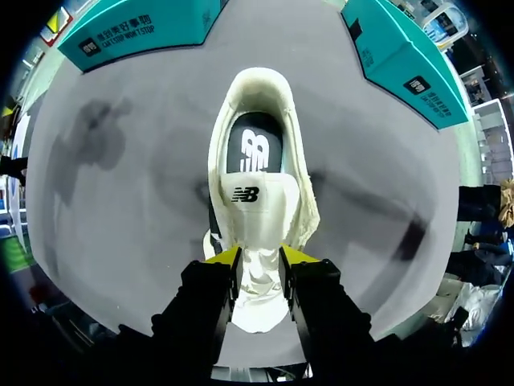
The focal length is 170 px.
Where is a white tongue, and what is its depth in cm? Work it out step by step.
Pixel: (261, 200)
Opposite edges: (228, 210), (295, 210)
Apparent span = 295 − 228 = 67 px
Physical span ≈ 5.1 cm
Depth = focal length × physical span / apparent span = 170 × 5.1 / 67 = 12.9 cm
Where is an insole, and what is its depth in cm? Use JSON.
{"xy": [254, 146], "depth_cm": 16.5}
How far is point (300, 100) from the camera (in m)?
0.228
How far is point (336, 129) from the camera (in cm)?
23.3
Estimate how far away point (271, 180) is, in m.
0.124
